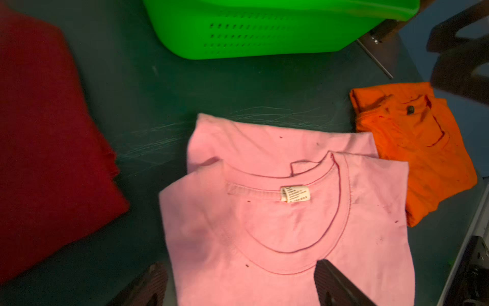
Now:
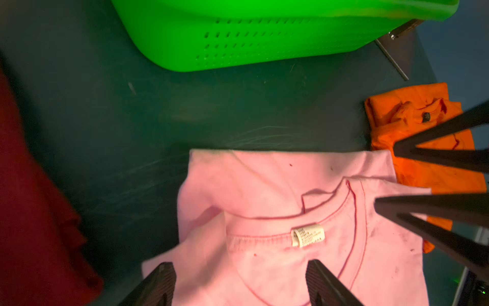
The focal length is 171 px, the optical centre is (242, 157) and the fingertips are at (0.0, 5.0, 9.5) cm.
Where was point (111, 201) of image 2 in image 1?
[137, 150]
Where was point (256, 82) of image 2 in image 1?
[253, 72]
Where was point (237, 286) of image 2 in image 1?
[233, 222]
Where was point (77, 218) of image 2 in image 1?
[114, 153]
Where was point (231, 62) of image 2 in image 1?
[232, 53]
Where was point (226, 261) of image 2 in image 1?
[224, 200]
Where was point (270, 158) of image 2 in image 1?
[263, 130]
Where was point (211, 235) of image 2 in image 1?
[212, 174]
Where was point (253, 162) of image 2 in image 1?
[248, 131]
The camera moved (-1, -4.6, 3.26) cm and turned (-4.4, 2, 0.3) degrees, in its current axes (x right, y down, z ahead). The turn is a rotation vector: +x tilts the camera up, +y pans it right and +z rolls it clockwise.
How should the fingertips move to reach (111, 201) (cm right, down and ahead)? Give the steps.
Same point in image 1: (137, 150)
Lens distortion: small
Corrected for the turn = (137, 150) rotated by (4.4, -2, -0.3) degrees = (128, 137)
Shift in y = 137 − 201 = -64 px
Pixels from centre = 137 − 157 = -20 px
Depth = (focal length × move down − pixels from centre × move ahead) ÷ shift = (171 × (-4.6) − (-20) × 3.26) ÷ (-64) = (-786.6 − (-65.2)) ÷ (-64) = -721.4 ÷ (-64) = 11.3 cm
Right of the camera = (x − centre x) × depth ÷ focal length = (111 − 242) × 11.3 ÷ 171 = -8.7 cm
Down from the camera = (y − centre y) × depth ÷ focal length = (201 − 157) × 11.3 ÷ 171 = 2.9 cm
From the fingertips = (right, down, depth) − fingertips = (-8.7, 2.9, 11.3) − (0.0, 5.0, 9.5) = (-8.7, -2.1, 1.8) cm
Would closing now pinch that exact spot? no
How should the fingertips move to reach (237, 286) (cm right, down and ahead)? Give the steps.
Same point in image 1: (233, 222)
Lens distortion: small
Corrected for the turn = (233, 222) rotated by (4.4, -2, -0.3) degrees = (228, 208)
Shift in y = 208 − 286 = -78 px
Pixels from centre = 208 − 157 = 51 px
Depth = (focal length × move down − pixels from centre × move ahead) ÷ shift = (171 × (-4.6) − 51 × 3.26) ÷ (-78) = (-786.6 − 166.26) ÷ (-78) = -952.86 ÷ (-78) = 12.2 cm
Right of the camera ≈ -0.4 cm
Down from the camera ≈ 8.6 cm
From the fingertips = (right, down, depth) − fingertips = (-0.4, 8.6, 12.2) − (0.0, 5.0, 9.5) = (-0.4, 3.6, 2.7) cm
Would closing now pinch that exact spot? no
